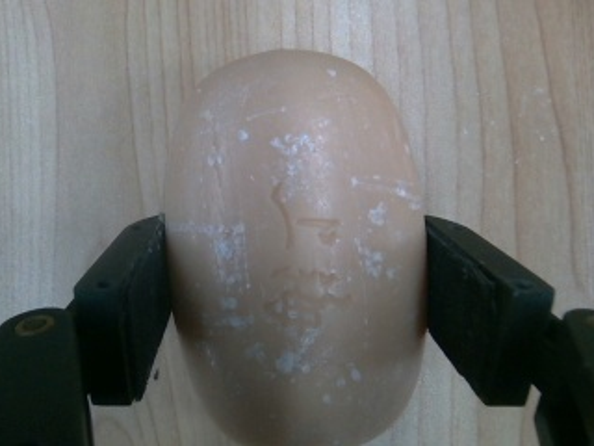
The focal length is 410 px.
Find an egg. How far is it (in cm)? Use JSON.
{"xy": [292, 199], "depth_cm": 7.2}
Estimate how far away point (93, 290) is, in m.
0.064
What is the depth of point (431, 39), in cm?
10.8
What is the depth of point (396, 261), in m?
0.077
